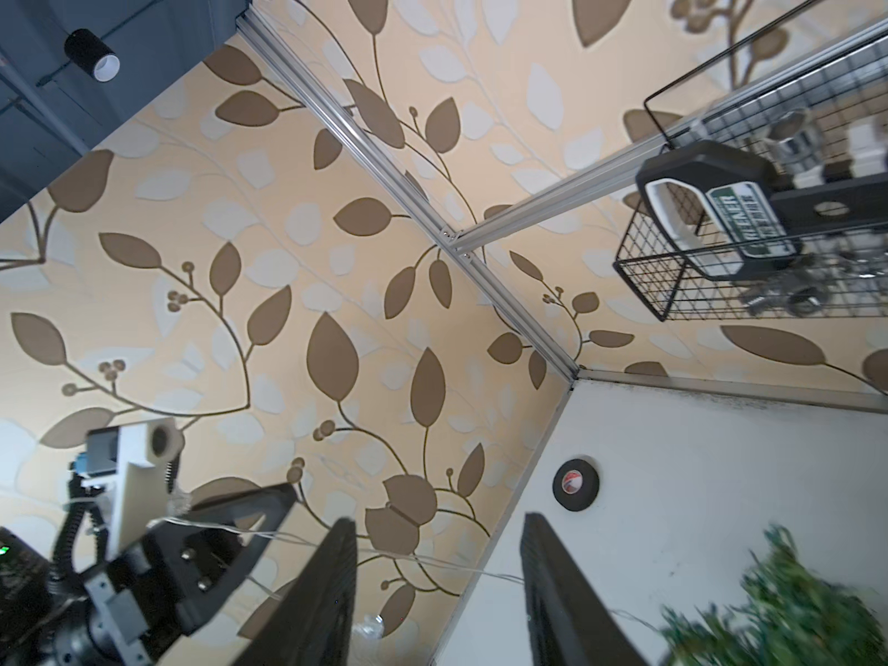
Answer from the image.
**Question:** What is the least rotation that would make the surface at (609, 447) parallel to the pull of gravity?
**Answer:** 90 deg.

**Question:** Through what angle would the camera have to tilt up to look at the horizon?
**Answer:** 20 deg.

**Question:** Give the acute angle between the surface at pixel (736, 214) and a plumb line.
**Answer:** 7 deg.

